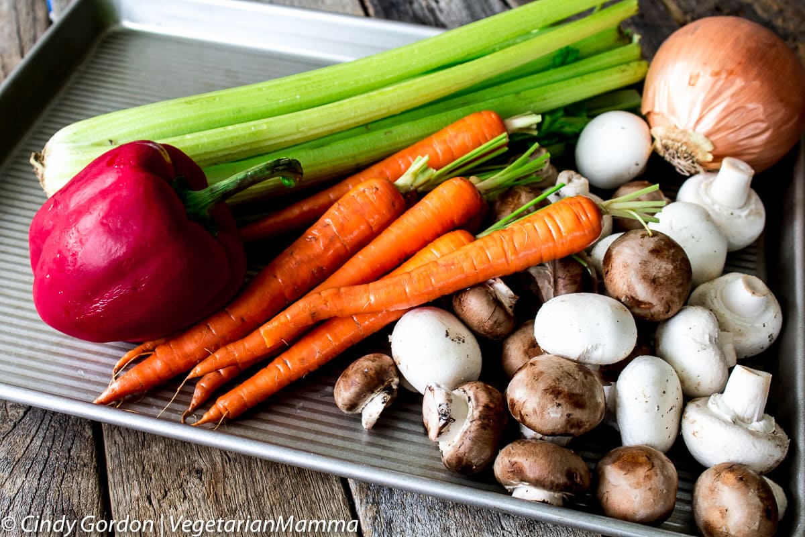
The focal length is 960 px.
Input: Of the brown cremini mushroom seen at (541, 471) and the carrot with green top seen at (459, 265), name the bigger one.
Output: the carrot with green top
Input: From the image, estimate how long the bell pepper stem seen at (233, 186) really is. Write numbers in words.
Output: six centimetres
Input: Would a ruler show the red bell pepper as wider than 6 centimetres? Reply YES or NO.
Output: YES
